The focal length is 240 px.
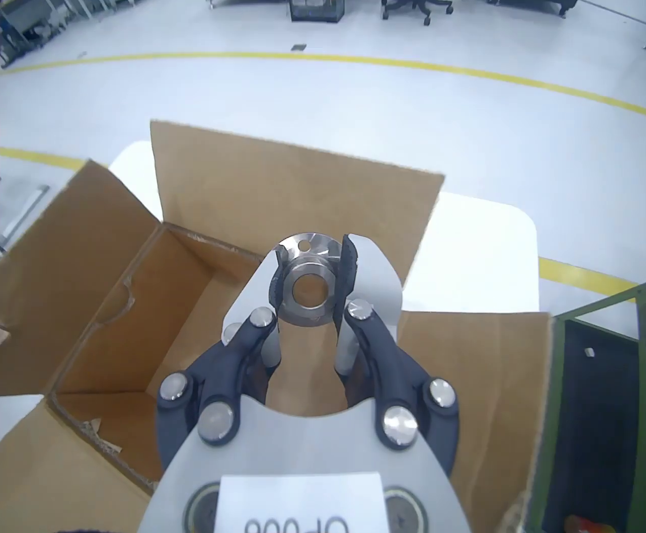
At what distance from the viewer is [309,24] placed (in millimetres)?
2103

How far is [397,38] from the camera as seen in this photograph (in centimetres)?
188.9

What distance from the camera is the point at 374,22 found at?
2031mm

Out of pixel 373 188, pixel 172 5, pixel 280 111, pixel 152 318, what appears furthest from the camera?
pixel 172 5

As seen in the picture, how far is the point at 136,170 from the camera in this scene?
1.924ft

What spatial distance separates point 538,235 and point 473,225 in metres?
1.00

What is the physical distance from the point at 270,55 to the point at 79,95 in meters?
1.80

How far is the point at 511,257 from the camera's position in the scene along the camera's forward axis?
1.372 feet

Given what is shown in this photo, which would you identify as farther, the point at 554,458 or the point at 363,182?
the point at 554,458

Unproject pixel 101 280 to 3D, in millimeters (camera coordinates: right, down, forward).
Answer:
(-244, 16, 253)

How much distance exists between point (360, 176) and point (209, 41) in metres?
3.04

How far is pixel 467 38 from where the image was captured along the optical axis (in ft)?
6.01

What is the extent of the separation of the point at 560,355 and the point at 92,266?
3.932 feet

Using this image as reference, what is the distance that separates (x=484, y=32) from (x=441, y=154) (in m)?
1.61

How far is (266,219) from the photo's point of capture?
24.7 centimetres

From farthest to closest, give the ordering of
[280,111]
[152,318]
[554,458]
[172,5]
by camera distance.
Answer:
[172,5] > [280,111] > [554,458] > [152,318]

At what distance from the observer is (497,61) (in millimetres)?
1684

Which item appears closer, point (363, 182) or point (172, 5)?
point (363, 182)

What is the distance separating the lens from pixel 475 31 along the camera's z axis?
1.88 metres

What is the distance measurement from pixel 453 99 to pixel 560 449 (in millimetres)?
1849

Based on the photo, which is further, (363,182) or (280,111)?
(280,111)

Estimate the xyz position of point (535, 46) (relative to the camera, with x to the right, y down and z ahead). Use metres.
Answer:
(1.719, -1.759, 1.749)

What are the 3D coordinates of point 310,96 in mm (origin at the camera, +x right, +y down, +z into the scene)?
(-91, -1186, 1649)
